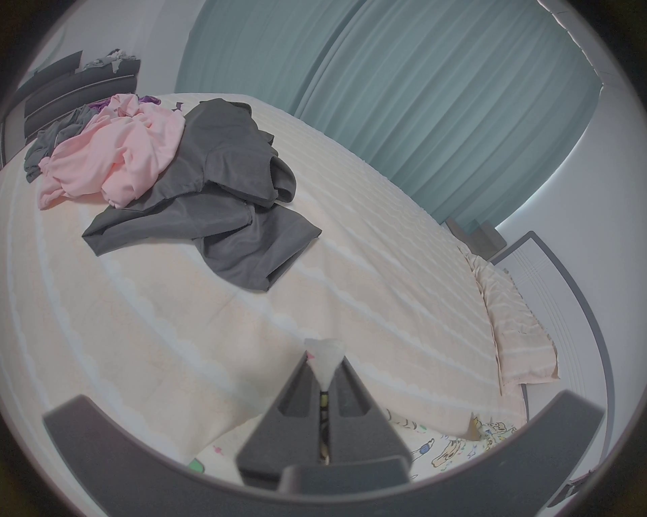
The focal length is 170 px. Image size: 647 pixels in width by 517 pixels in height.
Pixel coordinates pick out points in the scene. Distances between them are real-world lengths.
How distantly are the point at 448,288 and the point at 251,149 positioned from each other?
1.823ft

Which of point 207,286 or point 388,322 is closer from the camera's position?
point 207,286

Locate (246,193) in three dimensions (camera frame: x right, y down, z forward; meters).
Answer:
(-0.095, -0.081, 0.201)

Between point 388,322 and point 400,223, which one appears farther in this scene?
point 400,223

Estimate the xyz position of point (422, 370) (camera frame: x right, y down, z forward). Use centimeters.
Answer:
(15.3, 17.1, 21.5)

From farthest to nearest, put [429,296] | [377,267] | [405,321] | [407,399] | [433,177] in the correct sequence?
[433,177], [429,296], [377,267], [405,321], [407,399]

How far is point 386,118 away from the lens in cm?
89.0

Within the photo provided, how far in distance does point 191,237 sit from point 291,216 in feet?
0.416

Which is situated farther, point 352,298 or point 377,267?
point 377,267

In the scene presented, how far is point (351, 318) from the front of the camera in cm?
21.4

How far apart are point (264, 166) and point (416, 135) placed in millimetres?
1191

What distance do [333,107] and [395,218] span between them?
983 millimetres

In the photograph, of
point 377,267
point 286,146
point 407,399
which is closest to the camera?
point 407,399

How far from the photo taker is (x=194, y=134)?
0.599ft

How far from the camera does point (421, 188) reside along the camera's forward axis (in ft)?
3.589

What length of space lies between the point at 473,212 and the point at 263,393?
1.643 meters

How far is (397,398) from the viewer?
171mm

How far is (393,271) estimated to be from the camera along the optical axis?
327 millimetres

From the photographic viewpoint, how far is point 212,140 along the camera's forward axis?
18.8 centimetres

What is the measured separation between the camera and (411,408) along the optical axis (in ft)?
0.551

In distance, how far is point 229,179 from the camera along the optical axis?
0.611ft

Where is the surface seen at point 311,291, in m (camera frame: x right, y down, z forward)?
(-0.014, 0.040, 0.208)

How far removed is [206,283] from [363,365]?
193 mm
